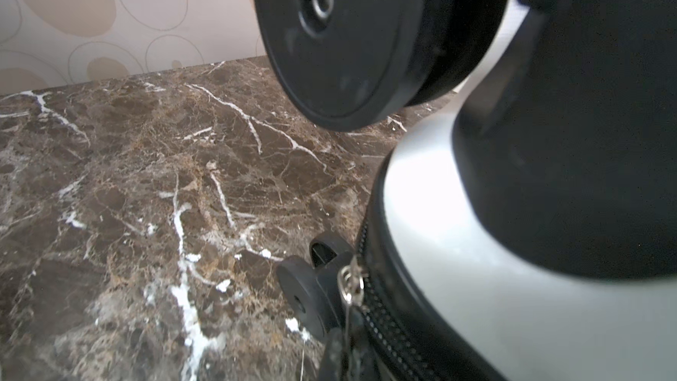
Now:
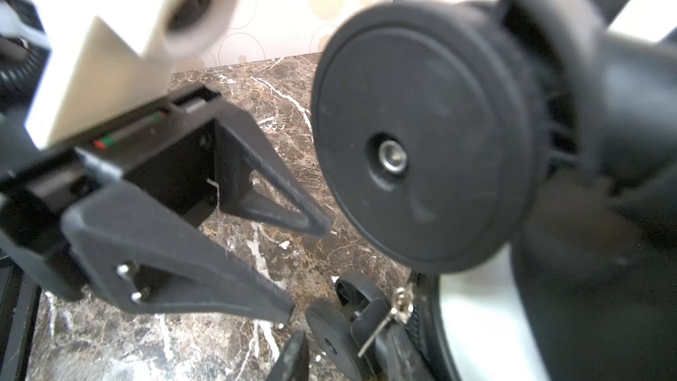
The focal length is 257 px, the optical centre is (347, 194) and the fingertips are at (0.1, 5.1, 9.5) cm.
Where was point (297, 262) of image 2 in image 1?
[240, 308]
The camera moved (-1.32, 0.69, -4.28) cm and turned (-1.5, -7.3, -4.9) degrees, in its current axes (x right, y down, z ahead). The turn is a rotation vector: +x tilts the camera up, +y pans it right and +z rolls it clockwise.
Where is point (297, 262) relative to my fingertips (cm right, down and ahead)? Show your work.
Same point in image 1: (240, 308)
Lens distortion: small
With the camera's turn undone = (240, 308) rotated by (1.5, 7.3, 4.9) degrees = (269, 288)
Disparity in x = 269 - 297 = -28 px
Pixels from centre = 269 - 347 = -78 px
Depth = (focal length * move right - pixels from centre * move ahead) / disparity = (257 * (-1.32) - (-78) * (-4.28)) / (-28) = (-339.24 - 333.84) / (-28) = -673.08 / (-28) = 24.0 cm
Right of the camera ~ -4.7 cm
Down from the camera ~ 5.9 cm
From the fingertips = (right, down, depth) - fingertips = (-4.7, 5.9, 24.0) - (0.1, 5.1, 9.5) = (-4.8, 0.8, 14.5) cm
If I closed now, would that point be between the fingertips? no
